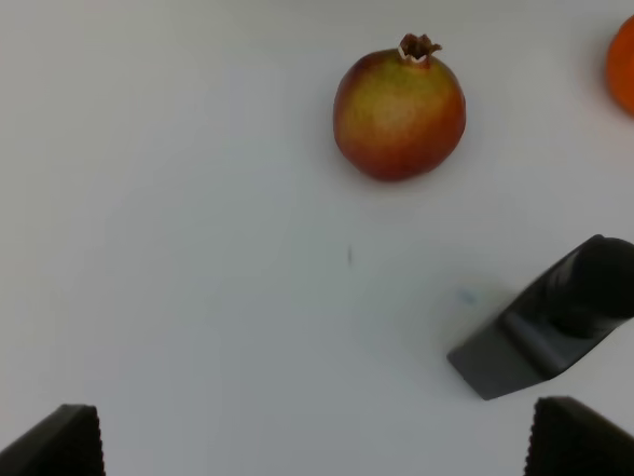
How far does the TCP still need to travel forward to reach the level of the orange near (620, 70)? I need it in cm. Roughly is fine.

around 32 centimeters

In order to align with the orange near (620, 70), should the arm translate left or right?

right

